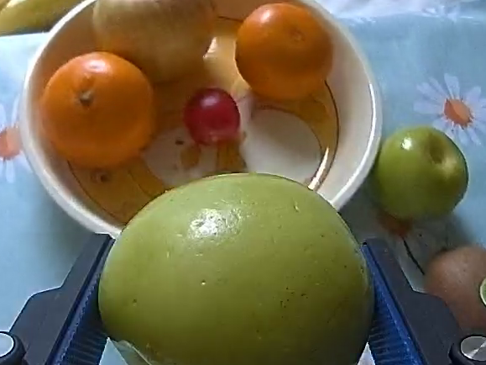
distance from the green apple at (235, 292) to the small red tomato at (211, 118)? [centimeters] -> 19.9
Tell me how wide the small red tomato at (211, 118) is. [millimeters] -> 30
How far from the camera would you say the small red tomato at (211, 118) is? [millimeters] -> 275
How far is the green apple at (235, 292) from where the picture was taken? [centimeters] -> 7.7
